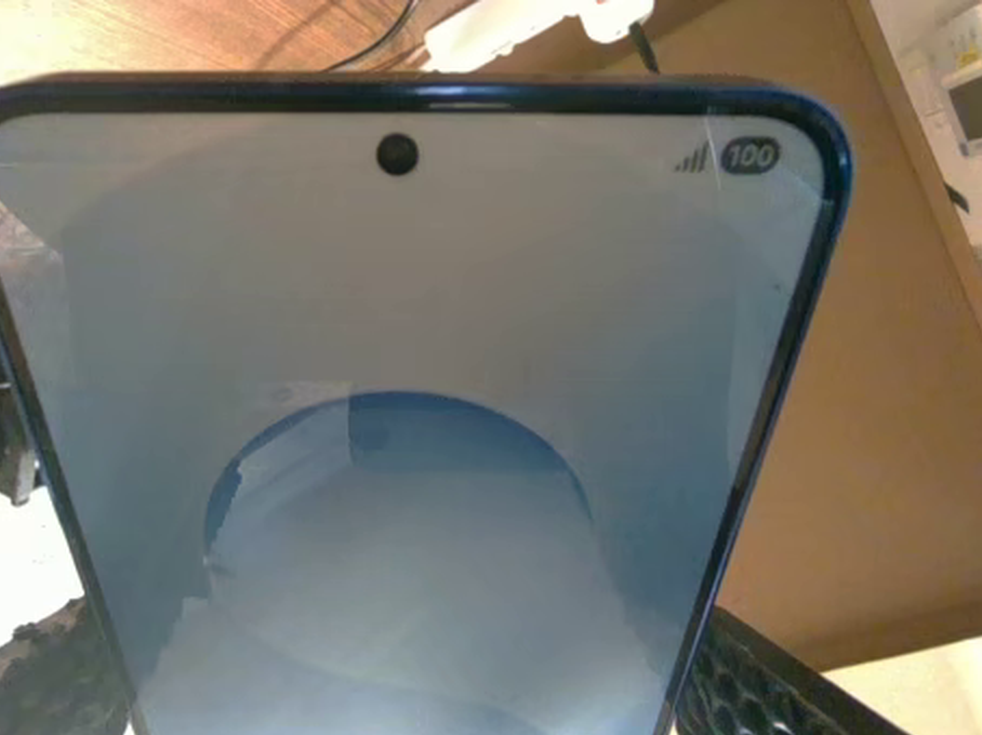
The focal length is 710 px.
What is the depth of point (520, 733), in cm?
9.2
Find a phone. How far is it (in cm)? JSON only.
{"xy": [399, 310], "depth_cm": 6.4}
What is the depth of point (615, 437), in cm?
7.1
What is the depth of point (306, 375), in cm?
6.7
